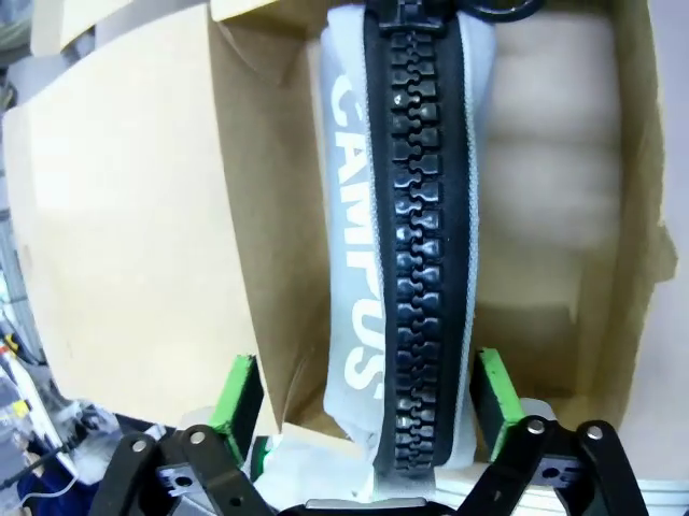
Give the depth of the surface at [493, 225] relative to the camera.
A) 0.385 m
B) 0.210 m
B
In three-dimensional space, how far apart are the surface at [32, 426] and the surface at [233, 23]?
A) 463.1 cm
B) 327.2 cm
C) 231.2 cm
C
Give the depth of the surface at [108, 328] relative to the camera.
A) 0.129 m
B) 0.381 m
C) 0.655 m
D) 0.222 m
D
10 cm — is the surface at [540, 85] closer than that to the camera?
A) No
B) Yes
A
